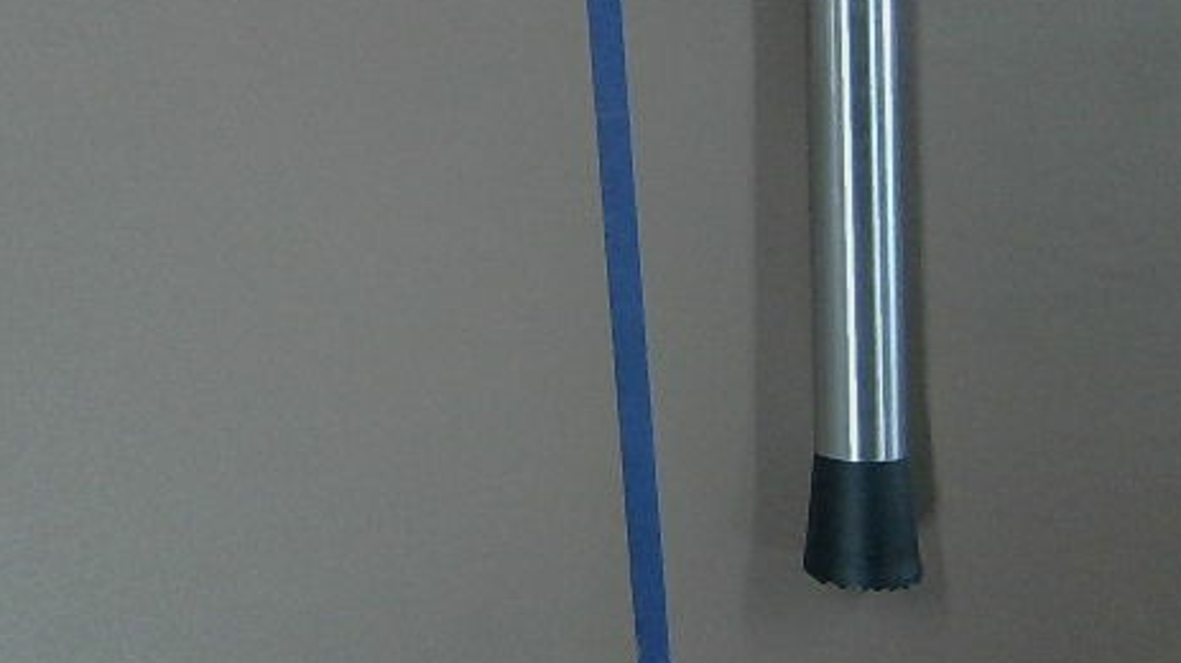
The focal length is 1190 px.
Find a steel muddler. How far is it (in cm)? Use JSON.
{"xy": [863, 235], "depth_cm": 33.5}
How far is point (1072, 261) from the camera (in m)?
0.352
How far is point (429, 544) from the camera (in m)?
0.357
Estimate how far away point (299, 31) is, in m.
0.347
